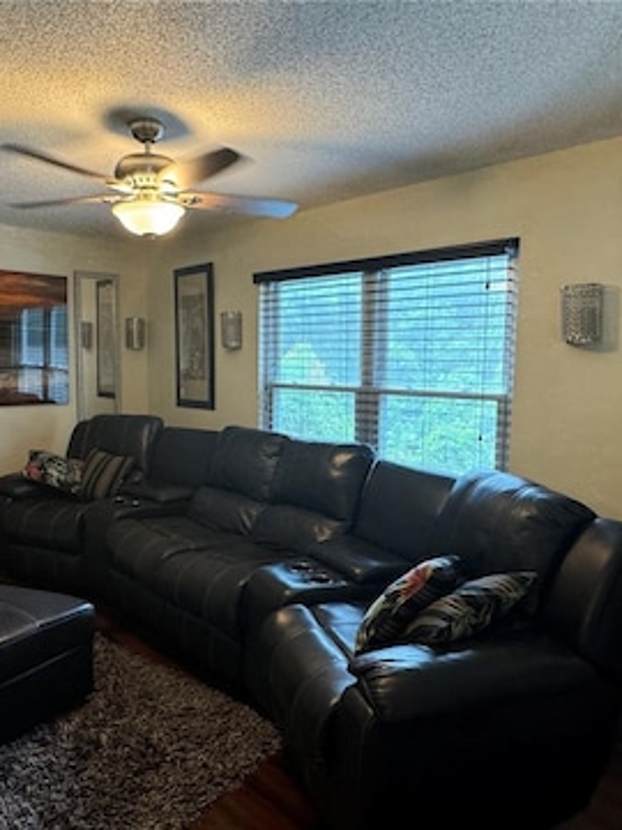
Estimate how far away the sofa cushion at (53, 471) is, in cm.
406.2
